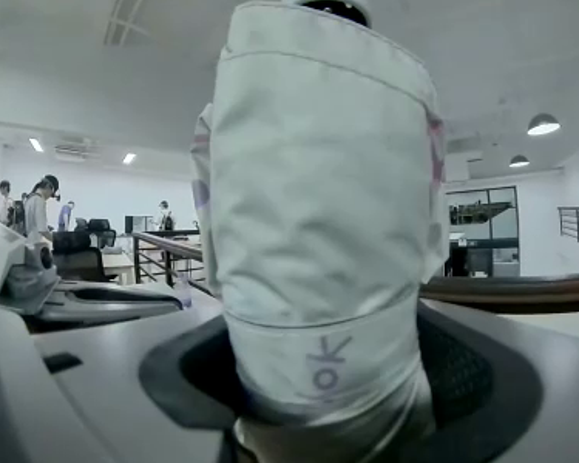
Given 6.9 m, is pixel (189, 87) nearer the camera than that?
Answer: yes
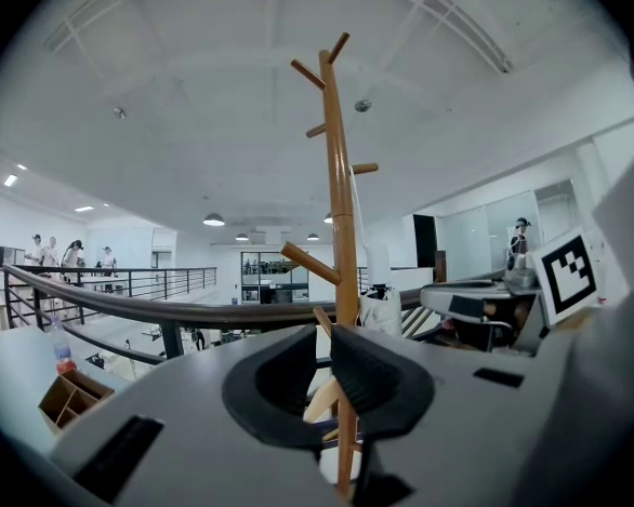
Given 4.5 m, is pixel (265, 211) nearer the camera than that?
Answer: no
